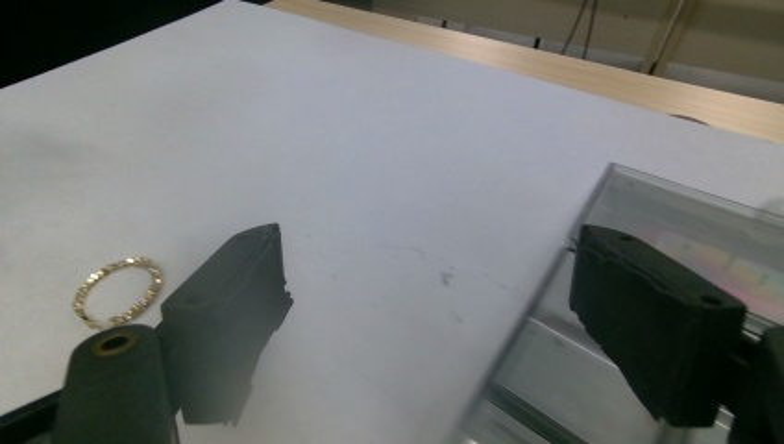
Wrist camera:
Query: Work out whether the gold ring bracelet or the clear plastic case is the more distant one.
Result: The gold ring bracelet sits farther back.
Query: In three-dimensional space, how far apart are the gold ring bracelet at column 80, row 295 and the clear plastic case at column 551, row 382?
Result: ~0.243 metres
